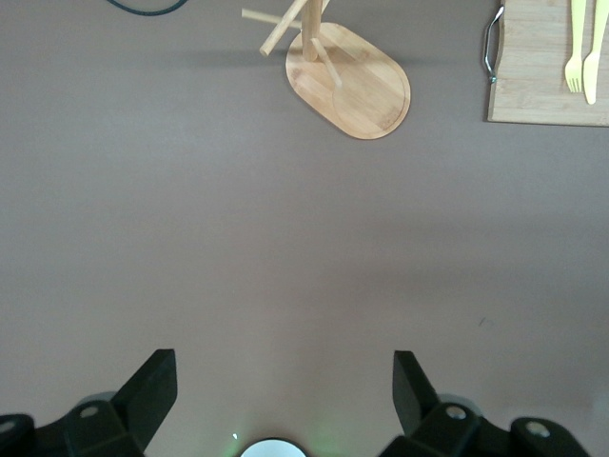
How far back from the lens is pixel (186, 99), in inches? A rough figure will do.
roughly 24 in

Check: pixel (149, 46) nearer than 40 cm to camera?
no

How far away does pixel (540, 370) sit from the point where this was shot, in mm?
roughly 702 mm

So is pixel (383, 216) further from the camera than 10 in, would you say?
yes

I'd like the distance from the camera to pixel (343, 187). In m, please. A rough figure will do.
roughly 0.64 m

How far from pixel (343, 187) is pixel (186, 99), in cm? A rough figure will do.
roughly 30 cm

